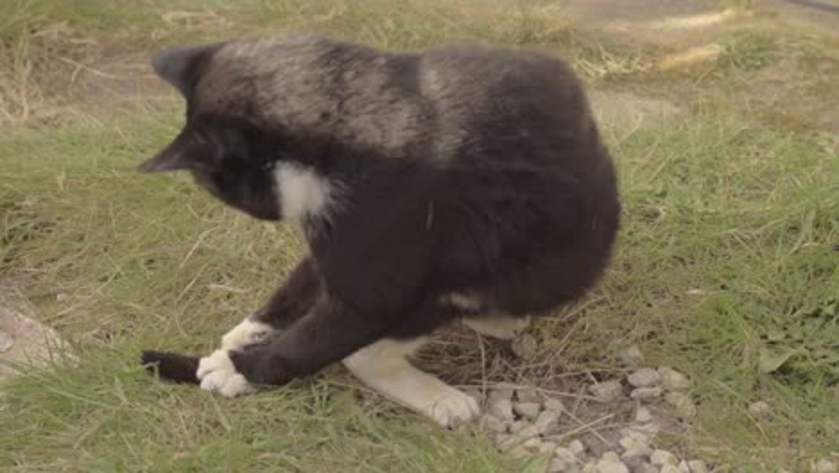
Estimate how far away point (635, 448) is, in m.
1.979
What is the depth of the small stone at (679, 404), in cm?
206.6
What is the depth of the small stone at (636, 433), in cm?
202.1
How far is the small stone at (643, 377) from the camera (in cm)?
214.6
